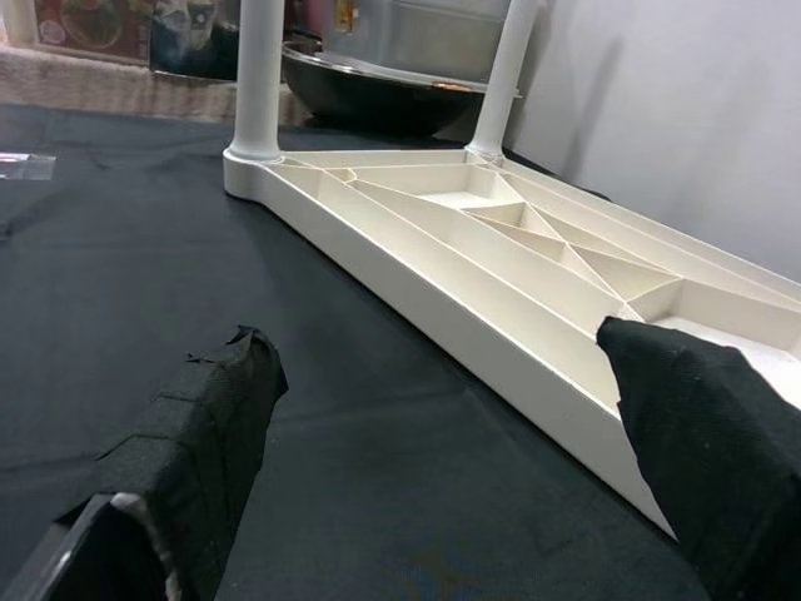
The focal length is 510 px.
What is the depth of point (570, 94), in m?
0.732
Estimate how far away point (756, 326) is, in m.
0.353
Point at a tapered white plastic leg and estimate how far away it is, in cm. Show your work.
Pixel: (254, 143)
Opposite edges: (239, 79), (280, 81)
Apparent size = sqrt((280 - 239)**2 + (81 - 79)**2) = 41 px
Actual size ~ 3.3 cm
Distance from the camera = focal length * actual size / apparent size = 510 * 3.3 / 41 = 41.0 cm
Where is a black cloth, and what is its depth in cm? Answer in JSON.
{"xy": [714, 432], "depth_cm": 6.9}
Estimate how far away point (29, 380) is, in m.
0.206
